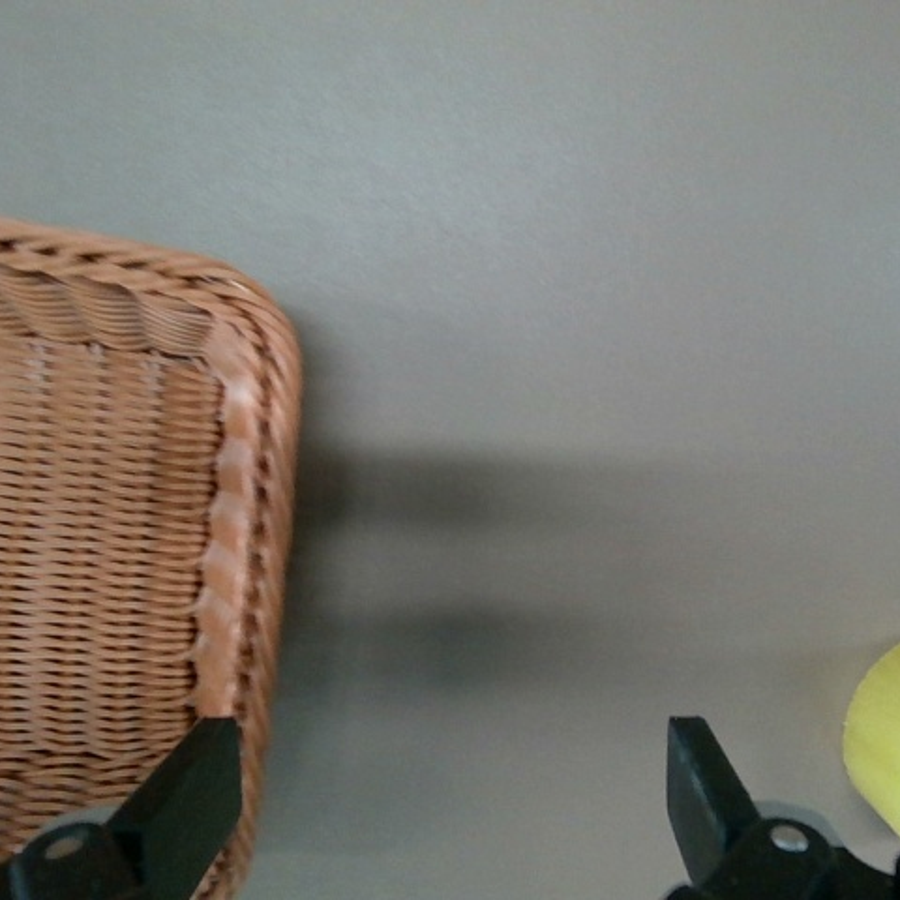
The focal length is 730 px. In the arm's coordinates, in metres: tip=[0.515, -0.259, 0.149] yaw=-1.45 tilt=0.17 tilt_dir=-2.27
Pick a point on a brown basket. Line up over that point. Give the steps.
Brown basket: at (62, 561)
Where the gripper would land: (434, 530)
Gap right in the image ≈ -0.149 m
Gap up in the image ≈ -0.003 m
Image right, in the arm's axes = (cos(yaw), sin(yaw)) = (cos(-1.45), sin(-1.45)) = (0.121, -0.993)
Image up, in the arm's axes = (-sin(yaw), cos(yaw)) = (0.993, 0.121)
Move = gap right × image right + gap up × image up = -0.149 × (0.121, -0.993) + (-0.003) × (0.993, 0.121) = (-0.021, 0.148) m
Target = tip + move = (0.515, -0.259) + (-0.021, 0.148) = (0.494, -0.111) m
Length of the move = √((-0.021)² + 0.148²) = 0.149 m
Lined up before moving (within 0.02 m)? 0.149 ≥ 0.02, so no
